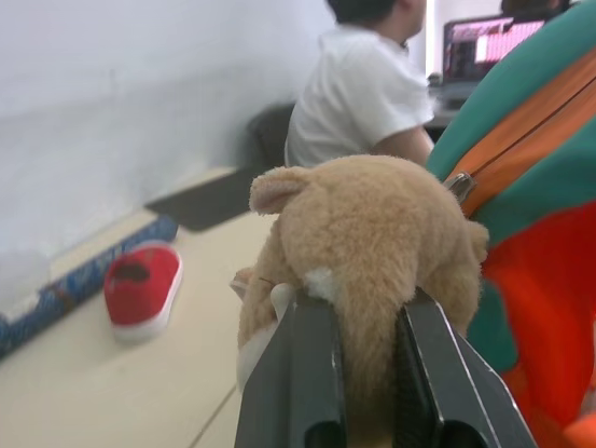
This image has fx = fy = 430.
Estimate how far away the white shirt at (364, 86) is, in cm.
93.0
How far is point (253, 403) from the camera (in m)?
0.06
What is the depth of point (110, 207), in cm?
67.3
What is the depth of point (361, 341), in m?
0.07
